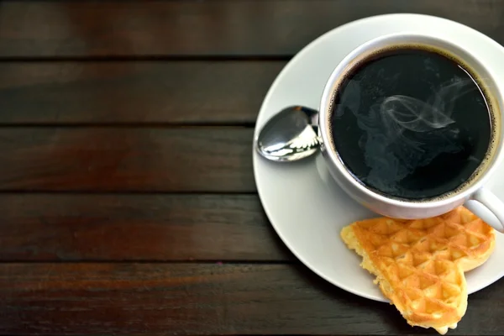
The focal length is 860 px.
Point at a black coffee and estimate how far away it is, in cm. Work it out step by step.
Position in the image: (411, 123)
Opposite edges: (333, 100), (488, 147)
Size in pixels = √((488 - 333)² + (147 - 100)²) = 162 px
Actual size ≈ 7.9 cm
Distance = focal length × actual size / size in pixels = 860 × 7.9 / 162 = 41.9 cm
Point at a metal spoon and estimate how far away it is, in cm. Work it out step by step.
Position in the image: (290, 134)
Opposite edges: (259, 152), (317, 119)
Size in pixels = √((317 - 259)² + (152 - 119)²) = 67 px
Actual size ≈ 3.5 cm
Distance = focal length × actual size / size in pixels = 860 × 3.5 / 67 = 44.9 cm
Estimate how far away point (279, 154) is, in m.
0.445
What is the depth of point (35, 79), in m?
0.507
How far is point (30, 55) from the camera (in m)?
0.511
